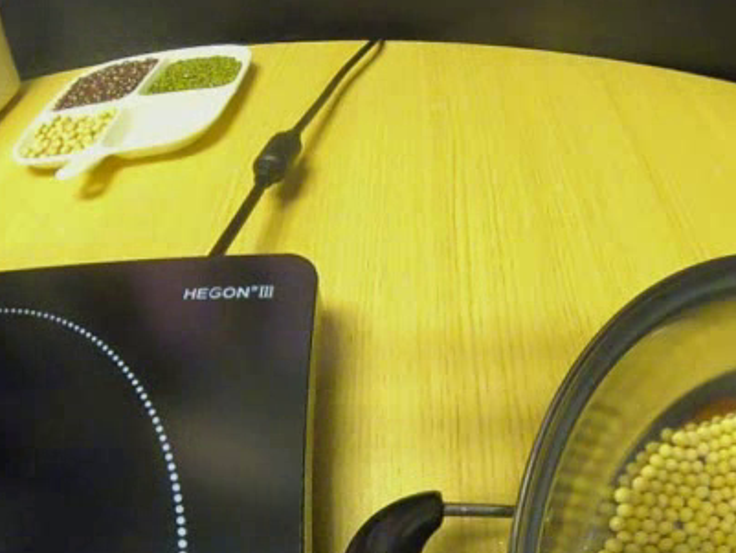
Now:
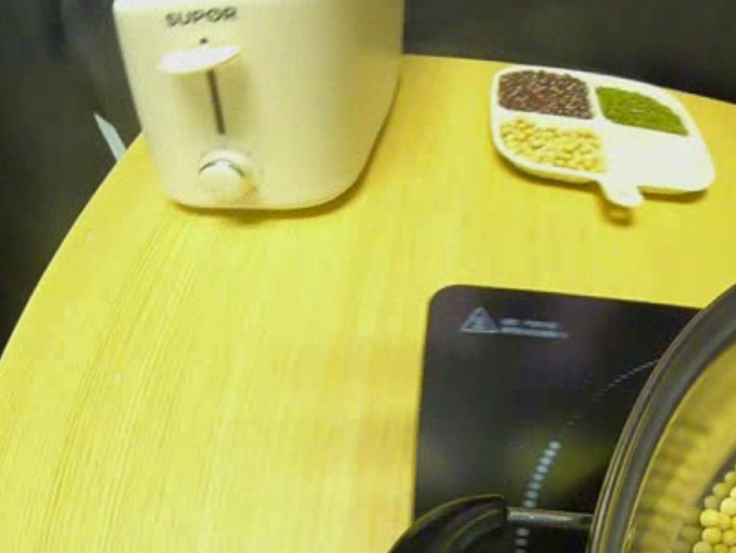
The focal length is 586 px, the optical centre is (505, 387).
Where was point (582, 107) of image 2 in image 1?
[130, 88]
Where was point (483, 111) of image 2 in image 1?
[49, 116]
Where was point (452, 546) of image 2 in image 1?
on the gripper
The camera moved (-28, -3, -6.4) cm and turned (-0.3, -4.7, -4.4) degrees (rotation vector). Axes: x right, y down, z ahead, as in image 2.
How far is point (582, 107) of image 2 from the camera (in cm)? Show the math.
In image 1: (130, 88)
Lens distortion: too large to triangulate
Depth by eye ≈ 37.8 cm
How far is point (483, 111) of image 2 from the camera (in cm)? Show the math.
In image 1: (49, 116)
Lens distortion: too large to triangulate
Depth by eye ≈ 37.8 cm
